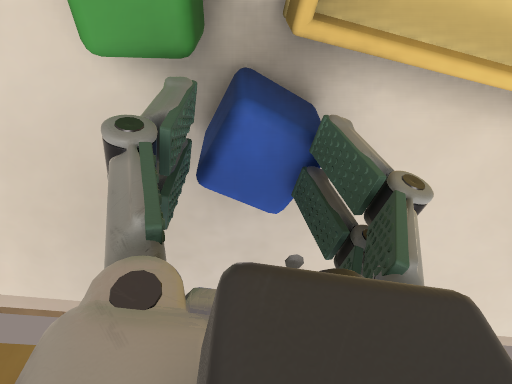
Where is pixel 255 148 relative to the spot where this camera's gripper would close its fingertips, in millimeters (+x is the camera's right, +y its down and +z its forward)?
(-1, -6, 8)

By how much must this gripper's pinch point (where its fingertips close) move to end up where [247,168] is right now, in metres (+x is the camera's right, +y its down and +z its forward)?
(-0.006, 0.003, 0.016)

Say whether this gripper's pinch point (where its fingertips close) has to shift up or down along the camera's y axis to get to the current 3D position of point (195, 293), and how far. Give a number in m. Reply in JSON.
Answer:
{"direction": "down", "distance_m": 0.035}

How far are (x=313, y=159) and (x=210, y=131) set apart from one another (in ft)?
0.212

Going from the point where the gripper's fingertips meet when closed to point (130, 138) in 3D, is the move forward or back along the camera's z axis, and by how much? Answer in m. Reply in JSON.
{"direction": "back", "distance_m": 0.054}

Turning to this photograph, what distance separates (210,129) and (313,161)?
2.65 inches

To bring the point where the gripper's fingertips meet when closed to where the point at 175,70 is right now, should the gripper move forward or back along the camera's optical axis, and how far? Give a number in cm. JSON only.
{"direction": "forward", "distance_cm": 4.0}

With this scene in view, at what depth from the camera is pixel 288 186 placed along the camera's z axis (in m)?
0.161

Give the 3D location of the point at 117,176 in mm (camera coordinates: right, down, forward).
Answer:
(-37, -4, 76)

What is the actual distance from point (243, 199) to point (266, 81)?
71 mm

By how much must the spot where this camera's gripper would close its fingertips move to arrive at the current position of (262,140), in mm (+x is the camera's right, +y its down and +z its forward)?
(2, -10, 5)

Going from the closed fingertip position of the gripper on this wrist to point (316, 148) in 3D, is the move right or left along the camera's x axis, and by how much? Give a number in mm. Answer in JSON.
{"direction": "right", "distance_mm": 28}

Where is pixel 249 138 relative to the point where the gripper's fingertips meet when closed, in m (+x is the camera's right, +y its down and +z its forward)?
(-0.004, -0.011, 0.004)

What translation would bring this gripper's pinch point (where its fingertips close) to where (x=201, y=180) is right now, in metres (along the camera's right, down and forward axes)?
(-0.032, 0.009, 0.023)

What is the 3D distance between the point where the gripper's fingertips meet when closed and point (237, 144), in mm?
15

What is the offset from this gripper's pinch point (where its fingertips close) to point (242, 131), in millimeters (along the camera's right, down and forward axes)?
(-8, -14, 2)

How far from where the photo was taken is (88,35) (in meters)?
0.117

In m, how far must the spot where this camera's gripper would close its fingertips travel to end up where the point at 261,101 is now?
0.029

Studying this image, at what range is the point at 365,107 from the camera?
194 mm

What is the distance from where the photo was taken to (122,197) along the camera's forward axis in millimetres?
69
